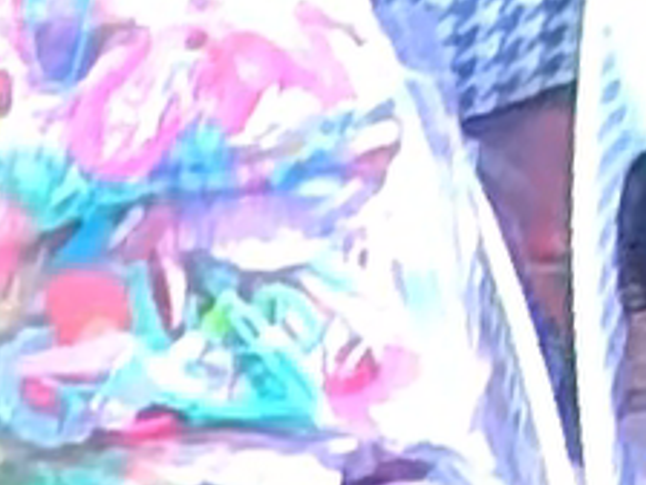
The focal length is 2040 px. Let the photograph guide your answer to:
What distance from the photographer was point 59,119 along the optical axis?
571 millimetres

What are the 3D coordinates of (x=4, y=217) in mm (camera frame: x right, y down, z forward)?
(-90, -7, 578)

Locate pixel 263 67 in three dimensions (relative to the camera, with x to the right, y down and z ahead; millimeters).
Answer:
(-17, -50, 582)

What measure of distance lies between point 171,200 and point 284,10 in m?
0.063

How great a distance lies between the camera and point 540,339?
709 millimetres

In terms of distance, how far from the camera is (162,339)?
0.550 metres

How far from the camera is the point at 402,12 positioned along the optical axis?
74.3 centimetres

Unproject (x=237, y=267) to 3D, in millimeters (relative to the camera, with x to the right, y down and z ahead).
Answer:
(-23, 7, 561)

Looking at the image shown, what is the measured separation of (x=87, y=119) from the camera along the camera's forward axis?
57.0 centimetres

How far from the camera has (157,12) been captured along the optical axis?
0.582 metres

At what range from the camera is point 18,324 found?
21.92 inches

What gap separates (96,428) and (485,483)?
122 millimetres

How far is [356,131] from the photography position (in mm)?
589

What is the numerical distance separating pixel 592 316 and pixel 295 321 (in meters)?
0.176

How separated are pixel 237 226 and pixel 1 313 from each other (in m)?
0.070

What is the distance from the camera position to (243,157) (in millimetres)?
586
